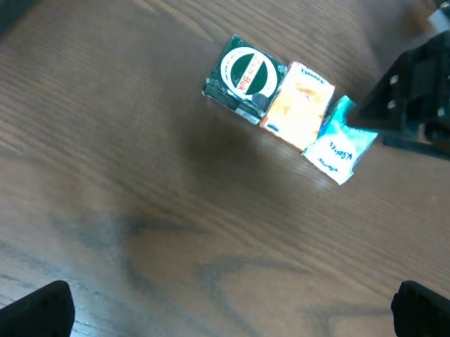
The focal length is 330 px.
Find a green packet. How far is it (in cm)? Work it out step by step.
Position in the image: (244, 80)
Edges: (216, 62), (274, 96)
Span in the image = sqrt((274 - 216)^2 + (96 - 62)^2) = 67 px
True span ≈ 6.1 cm
Depth = focal length * true span / span in the image = 330 * 6.1 / 67 = 30.0 cm
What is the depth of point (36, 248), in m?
0.246
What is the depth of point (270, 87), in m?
0.311
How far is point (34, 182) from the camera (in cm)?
25.6
